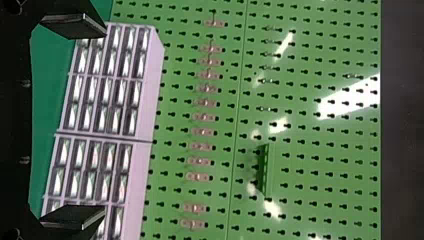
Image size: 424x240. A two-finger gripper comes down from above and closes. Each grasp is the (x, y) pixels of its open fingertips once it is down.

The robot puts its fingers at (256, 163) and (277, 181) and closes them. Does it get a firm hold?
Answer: Yes

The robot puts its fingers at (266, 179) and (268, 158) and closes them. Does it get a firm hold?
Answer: No

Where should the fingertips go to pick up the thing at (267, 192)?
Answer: [[257, 166], [277, 171]]

